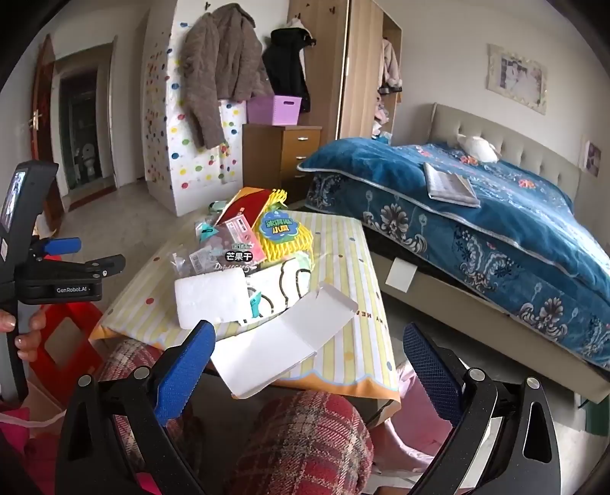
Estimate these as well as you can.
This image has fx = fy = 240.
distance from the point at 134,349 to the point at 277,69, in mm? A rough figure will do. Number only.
1923

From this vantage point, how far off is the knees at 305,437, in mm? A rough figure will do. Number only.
180

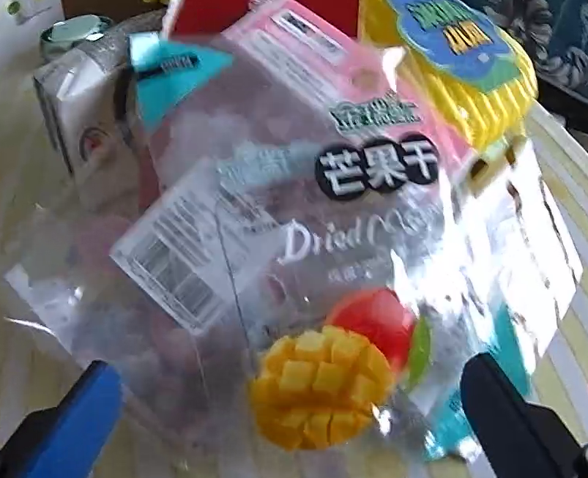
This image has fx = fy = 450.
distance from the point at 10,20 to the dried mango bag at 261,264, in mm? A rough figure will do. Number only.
1525

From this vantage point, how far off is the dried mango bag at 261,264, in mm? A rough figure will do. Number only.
122

